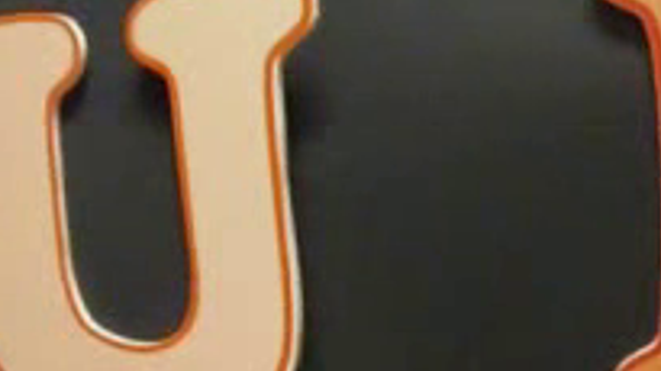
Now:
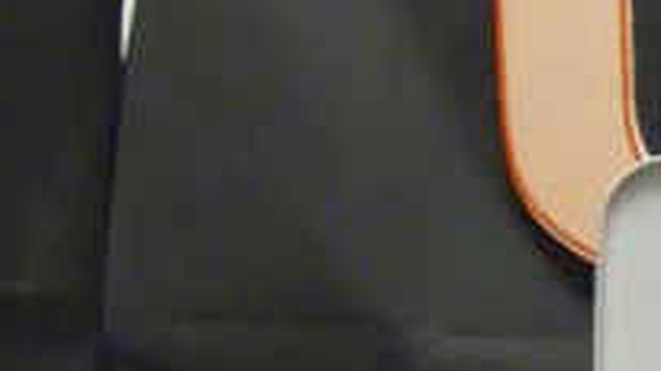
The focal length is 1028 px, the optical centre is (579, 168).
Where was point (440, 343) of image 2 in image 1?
out of view
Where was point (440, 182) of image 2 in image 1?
out of view
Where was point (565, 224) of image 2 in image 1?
out of view
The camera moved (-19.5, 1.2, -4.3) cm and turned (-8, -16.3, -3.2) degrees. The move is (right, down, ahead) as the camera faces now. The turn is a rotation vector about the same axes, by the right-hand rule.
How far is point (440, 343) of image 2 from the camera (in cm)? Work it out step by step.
In image 1: out of view, so can't triangulate
Estimated depth ~ 80.4 cm
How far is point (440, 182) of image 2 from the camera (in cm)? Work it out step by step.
In image 1: out of view, so can't triangulate
Estimated depth ~ 80.3 cm
